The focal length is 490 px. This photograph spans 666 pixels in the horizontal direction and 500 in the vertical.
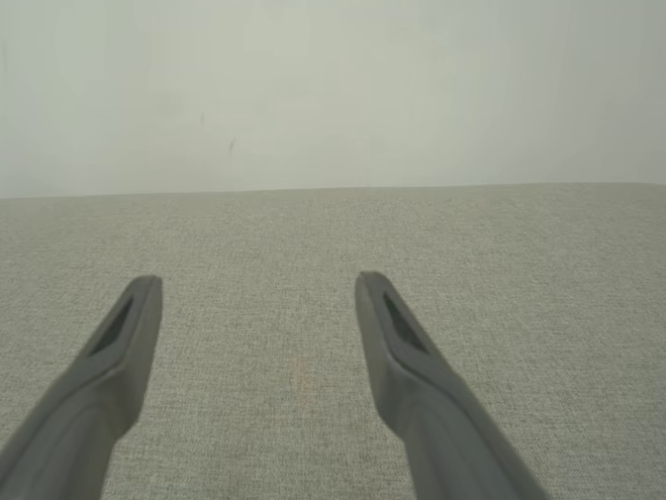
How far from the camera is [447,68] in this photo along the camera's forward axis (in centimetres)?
58.1

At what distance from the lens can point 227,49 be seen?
567 millimetres

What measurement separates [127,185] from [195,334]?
44.6 centimetres

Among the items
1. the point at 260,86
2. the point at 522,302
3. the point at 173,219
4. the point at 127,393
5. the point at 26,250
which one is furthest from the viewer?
the point at 260,86

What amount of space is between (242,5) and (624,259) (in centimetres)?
45.7

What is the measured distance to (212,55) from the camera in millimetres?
570

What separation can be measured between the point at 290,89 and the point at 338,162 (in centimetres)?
10.8

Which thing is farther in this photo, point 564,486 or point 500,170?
point 500,170

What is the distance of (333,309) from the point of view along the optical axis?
283 mm

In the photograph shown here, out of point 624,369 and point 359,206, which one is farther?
point 359,206

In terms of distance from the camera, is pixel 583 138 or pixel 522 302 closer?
pixel 522 302

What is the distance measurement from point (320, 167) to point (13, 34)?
1.347 feet

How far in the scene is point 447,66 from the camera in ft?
1.904

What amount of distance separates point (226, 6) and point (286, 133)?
0.157 metres

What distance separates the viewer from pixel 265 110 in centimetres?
59.7

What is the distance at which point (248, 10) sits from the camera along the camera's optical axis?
1.804 ft

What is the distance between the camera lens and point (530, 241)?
0.364 meters

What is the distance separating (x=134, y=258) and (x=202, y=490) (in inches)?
7.62

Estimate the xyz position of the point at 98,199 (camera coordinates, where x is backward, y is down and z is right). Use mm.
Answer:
(-463, -52, -235)

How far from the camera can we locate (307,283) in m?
0.306

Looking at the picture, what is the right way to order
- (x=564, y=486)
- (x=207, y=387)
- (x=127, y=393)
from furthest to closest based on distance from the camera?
(x=207, y=387)
(x=564, y=486)
(x=127, y=393)

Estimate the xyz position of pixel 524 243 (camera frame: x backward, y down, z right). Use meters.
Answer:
(-0.361, -0.004, 0.136)

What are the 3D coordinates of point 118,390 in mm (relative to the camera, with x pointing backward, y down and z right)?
(-80, 25, -38)
